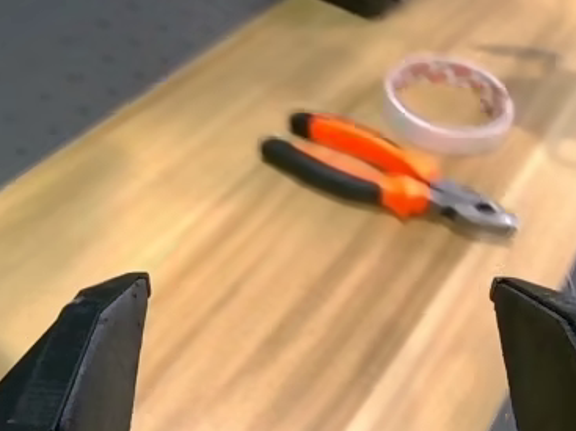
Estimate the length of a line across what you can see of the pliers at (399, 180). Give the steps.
Actual size ≈ 14.2 cm
Endpoints: (300, 141), (517, 227)
Apparent size = √((517 − 300)² + (227 − 141)²) = 233 px
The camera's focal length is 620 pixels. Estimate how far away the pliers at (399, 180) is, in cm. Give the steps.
Depth = focal length × actual size / apparent size = 620 × 14.2 / 233 = 37.8 cm
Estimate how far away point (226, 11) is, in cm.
44.8
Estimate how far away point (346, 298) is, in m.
0.324
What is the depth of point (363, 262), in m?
0.339
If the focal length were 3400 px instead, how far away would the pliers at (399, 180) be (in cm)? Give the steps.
Depth = focal length × actual size / apparent size = 3400 × 14.2 / 233 = 207.2 cm
